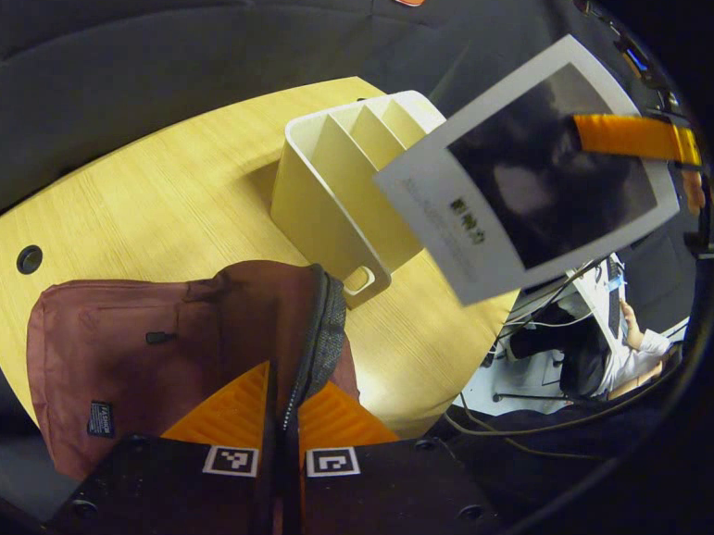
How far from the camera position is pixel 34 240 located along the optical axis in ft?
0.89

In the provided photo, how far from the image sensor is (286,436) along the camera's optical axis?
0.09 metres

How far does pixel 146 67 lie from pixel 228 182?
278mm

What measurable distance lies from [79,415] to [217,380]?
183mm

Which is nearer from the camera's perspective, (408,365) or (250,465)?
(250,465)

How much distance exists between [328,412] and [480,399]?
5.857 feet

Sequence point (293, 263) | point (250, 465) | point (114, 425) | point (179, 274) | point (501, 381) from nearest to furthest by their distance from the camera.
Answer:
point (250, 465)
point (114, 425)
point (179, 274)
point (293, 263)
point (501, 381)

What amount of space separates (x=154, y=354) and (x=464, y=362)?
0.51m

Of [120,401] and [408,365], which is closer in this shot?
[120,401]

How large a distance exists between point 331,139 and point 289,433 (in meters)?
0.41

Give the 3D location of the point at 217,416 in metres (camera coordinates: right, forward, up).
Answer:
(-0.046, 0.087, -0.063)

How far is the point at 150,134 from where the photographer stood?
43.5 centimetres

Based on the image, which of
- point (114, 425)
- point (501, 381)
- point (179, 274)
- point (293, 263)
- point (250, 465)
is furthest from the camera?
point (501, 381)

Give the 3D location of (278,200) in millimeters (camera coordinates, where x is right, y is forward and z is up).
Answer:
(-116, 424, 115)

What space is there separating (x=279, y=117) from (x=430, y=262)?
495 mm

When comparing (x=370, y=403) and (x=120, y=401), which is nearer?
(x=120, y=401)

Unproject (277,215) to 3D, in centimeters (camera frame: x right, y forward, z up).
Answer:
(-12.5, 45.4, 9.5)

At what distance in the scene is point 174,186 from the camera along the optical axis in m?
0.42

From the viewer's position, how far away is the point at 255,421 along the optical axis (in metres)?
0.09

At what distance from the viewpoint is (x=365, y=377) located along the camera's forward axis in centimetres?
42.7

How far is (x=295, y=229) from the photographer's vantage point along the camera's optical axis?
0.44m

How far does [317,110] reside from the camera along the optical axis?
647 mm

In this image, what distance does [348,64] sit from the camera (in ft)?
2.19
